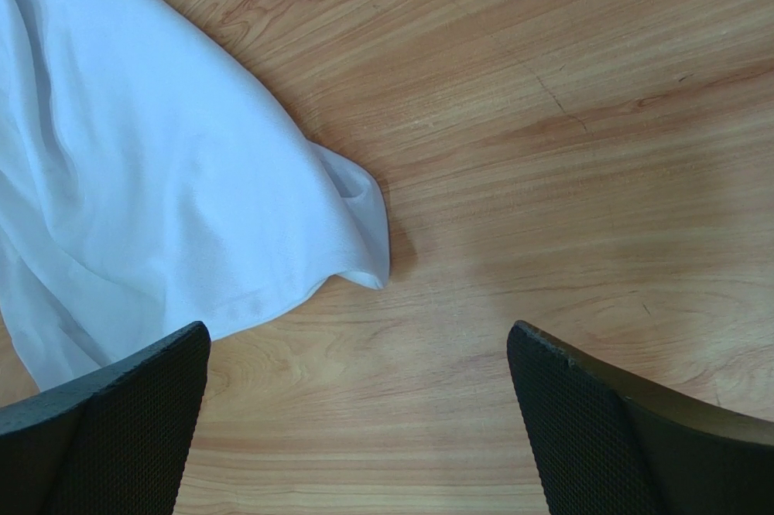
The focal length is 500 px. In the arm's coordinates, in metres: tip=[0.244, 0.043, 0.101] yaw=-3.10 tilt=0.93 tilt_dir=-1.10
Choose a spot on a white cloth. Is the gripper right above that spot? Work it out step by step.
White cloth: at (172, 213)
Where the gripper would land: (462, 293)
Gap right in the picture ≈ -0.174 m
Gap up in the picture ≈ 0.041 m
Picture right, in the arm's axes = (cos(yaw), sin(yaw)) = (cos(-3.10), sin(-3.10)) = (-0.999, -0.042)
Picture up, in the arm's axes = (-sin(yaw), cos(yaw)) = (0.042, -0.999)
Move = gap right · picture right + gap up · picture up = -0.174 · (-0.999, -0.042) + 0.041 · (0.042, -0.999) = (0.176, -0.034) m
Target = tip + move = (0.244, 0.043) + (0.176, -0.034) = (0.420, 0.009) m
Distance to move = √(0.176² + (-0.034)²) = 0.179 m
Lined up (within 0.02 m)? 0.179 ≥ 0.02, so no
